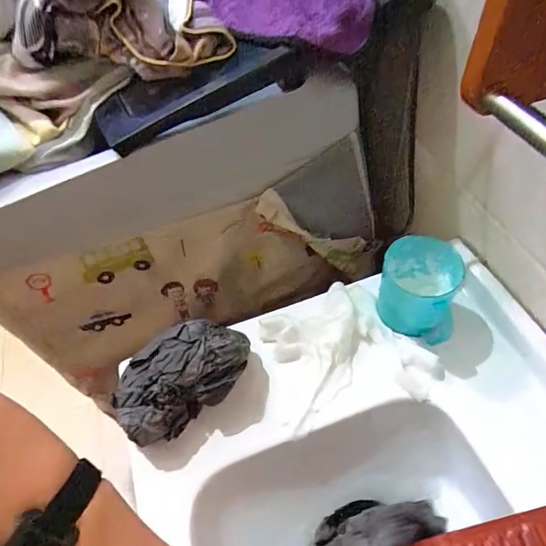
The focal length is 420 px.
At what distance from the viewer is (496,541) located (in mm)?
342

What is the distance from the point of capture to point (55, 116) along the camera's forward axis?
18.81 inches

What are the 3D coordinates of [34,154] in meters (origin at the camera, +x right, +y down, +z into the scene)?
(-0.264, -0.132, 0.465)

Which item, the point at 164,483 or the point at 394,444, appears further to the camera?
the point at 394,444

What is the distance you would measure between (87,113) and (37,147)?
0.222 feet

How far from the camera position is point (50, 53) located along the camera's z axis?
46.9cm

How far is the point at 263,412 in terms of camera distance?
454 millimetres

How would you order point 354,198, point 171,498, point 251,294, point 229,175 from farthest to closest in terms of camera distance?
point 251,294
point 354,198
point 229,175
point 171,498

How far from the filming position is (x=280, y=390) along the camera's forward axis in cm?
46.7

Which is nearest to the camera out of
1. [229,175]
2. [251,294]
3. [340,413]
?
[340,413]

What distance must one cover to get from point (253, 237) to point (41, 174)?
0.834ft

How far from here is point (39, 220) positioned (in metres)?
0.460

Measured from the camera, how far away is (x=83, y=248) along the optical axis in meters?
0.499

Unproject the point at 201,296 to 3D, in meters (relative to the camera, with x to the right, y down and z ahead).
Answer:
(-0.103, 0.034, 0.603)

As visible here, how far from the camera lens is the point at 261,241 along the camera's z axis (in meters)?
0.564

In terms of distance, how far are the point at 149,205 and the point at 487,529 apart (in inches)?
18.01

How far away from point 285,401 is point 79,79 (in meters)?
0.429

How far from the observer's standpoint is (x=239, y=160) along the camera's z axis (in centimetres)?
49.4

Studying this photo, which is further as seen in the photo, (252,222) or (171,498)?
(252,222)

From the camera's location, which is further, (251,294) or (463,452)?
(251,294)

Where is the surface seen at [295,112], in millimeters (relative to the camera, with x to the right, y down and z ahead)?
(26, -184, 480)

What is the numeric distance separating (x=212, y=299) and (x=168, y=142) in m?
0.249

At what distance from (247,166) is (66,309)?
30.4cm
